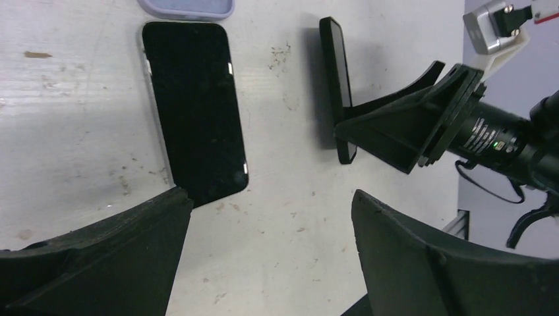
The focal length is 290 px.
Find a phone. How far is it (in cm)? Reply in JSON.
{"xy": [189, 66], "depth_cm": 22.1}
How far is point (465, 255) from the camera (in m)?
0.063
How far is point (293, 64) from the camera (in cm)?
30.1
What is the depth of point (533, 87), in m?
0.565
